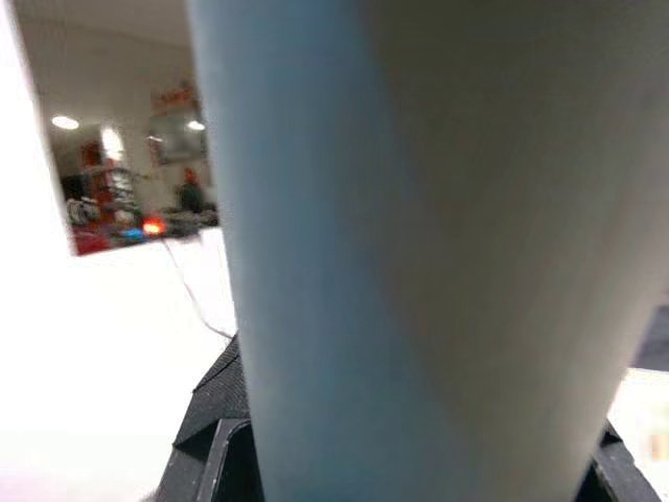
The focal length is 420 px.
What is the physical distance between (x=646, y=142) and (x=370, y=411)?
4.6 cm

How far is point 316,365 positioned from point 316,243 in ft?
0.054

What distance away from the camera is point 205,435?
70 millimetres

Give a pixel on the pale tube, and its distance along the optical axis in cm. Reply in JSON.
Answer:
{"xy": [417, 261], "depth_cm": 4.9}

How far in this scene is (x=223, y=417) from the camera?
71 mm

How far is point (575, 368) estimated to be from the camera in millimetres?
54

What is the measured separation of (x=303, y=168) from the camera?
50mm

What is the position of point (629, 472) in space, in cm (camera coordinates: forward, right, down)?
(6.2, 4.3, 3.3)

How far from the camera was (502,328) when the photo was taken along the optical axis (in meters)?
0.050

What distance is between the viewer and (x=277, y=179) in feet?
0.168

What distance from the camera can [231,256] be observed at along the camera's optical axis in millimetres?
62

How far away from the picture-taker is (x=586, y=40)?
0.044 metres

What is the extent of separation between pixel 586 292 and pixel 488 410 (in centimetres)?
1.9

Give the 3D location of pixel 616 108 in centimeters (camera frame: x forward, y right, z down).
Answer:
(4.6, 3.1, -1.5)
